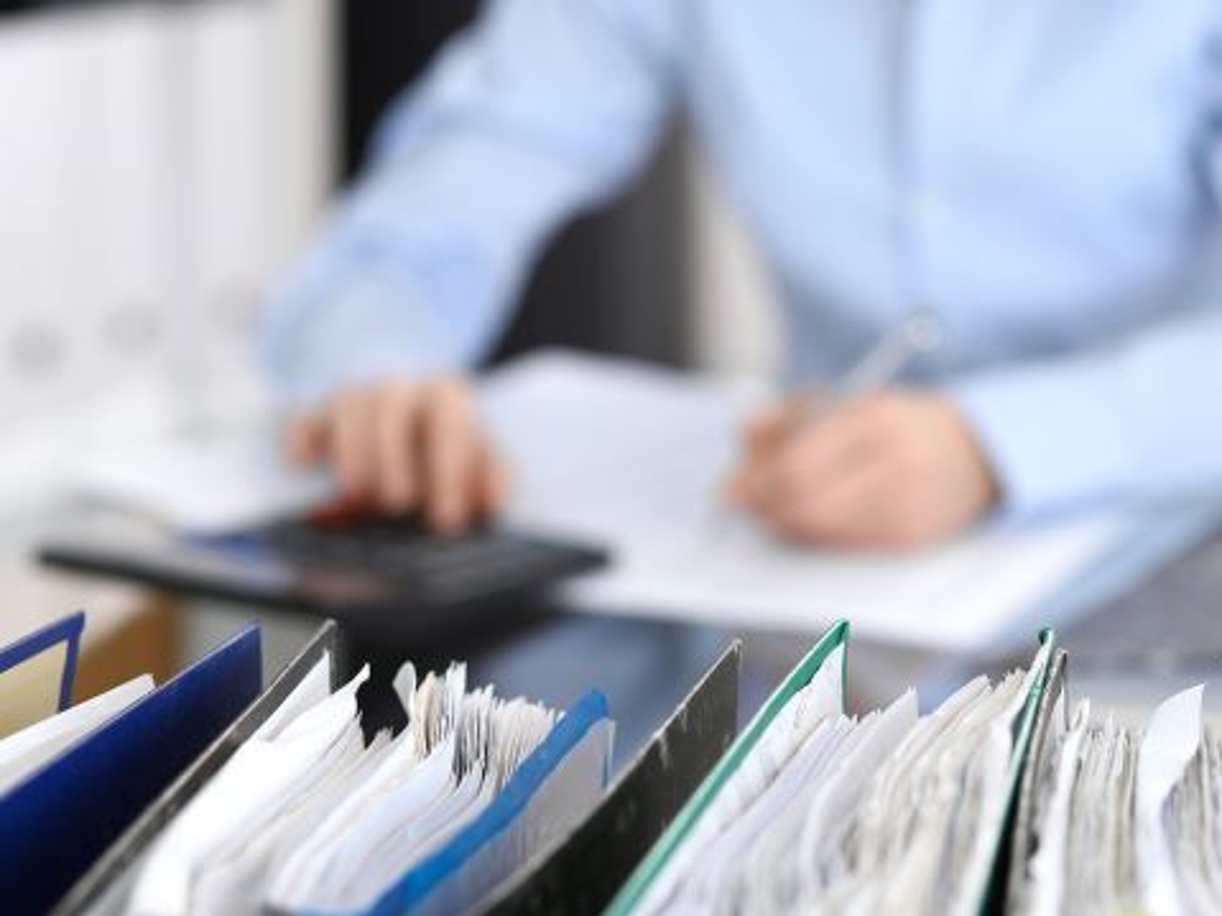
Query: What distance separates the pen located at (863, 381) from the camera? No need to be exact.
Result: 1.4 m.
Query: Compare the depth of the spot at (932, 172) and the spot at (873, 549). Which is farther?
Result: The spot at (932, 172).
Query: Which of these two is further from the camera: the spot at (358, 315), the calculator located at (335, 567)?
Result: The spot at (358, 315).
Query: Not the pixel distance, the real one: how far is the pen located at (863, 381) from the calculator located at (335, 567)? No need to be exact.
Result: 0.3 m.
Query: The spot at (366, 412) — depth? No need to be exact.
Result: 1.3 m.
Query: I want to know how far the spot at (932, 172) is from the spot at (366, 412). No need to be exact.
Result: 0.3 m.
